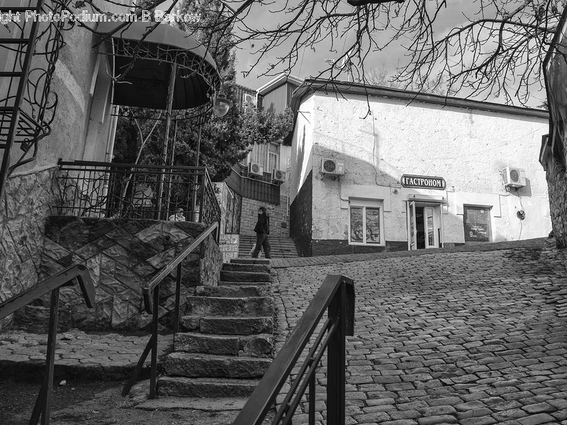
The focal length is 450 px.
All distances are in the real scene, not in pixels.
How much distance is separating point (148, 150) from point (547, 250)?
36.9 ft

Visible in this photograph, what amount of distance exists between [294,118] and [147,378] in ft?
54.4

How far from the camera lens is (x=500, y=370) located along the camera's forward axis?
4.61 meters

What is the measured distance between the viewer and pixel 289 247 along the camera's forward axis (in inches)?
651

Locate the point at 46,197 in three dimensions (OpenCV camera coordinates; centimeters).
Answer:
(-330, -20, 617)

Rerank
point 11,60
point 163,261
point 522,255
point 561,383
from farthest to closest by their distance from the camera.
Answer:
point 522,255, point 163,261, point 11,60, point 561,383

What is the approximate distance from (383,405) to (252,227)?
663 inches

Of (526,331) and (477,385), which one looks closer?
(477,385)

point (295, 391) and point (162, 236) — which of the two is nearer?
point (295, 391)

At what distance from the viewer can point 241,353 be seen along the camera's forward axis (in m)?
4.74

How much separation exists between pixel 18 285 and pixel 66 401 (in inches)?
84.8

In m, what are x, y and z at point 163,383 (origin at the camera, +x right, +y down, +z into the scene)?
(-1.13, 1.61, 4.18)

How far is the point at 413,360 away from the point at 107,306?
3992 mm

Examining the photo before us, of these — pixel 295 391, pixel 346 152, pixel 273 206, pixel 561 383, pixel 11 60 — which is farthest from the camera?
pixel 273 206

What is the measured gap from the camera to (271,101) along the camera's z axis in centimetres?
2426

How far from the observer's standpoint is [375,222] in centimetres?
1552

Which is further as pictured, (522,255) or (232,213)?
(232,213)

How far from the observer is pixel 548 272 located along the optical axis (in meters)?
8.14

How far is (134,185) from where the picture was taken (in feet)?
22.5

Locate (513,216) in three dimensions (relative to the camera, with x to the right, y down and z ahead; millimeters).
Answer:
(8265, 148, 16301)

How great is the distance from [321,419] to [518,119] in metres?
16.7

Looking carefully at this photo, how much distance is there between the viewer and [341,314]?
2257mm

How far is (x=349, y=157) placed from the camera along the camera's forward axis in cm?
1559
